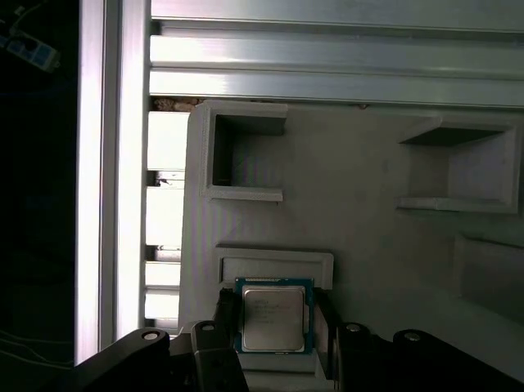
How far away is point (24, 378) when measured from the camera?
3.359ft

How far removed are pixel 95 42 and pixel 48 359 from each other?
1188 millimetres

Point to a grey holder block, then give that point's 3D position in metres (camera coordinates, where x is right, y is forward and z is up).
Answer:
[416,204], at (0.071, 0.147, -0.001)

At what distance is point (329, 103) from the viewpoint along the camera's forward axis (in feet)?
0.57

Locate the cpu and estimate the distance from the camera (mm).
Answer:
(272, 303), 154 mm

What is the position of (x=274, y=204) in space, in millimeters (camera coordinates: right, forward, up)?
(7, 166, -1)

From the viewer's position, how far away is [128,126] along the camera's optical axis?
172 mm

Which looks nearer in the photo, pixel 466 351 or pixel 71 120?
pixel 466 351

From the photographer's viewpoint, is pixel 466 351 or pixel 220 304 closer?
pixel 220 304

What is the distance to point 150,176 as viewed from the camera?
17.6cm

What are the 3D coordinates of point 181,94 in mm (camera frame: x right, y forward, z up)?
(-42, 171, 57)

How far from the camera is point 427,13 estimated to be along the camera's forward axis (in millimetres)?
170

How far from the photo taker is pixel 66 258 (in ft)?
3.29

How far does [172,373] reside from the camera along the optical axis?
99 millimetres

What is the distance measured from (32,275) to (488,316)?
46.95 inches

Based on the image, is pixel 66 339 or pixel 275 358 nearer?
pixel 275 358

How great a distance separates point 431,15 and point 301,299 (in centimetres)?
16.3

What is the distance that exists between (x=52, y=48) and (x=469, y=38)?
3.828 feet

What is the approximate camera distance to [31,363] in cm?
102.1
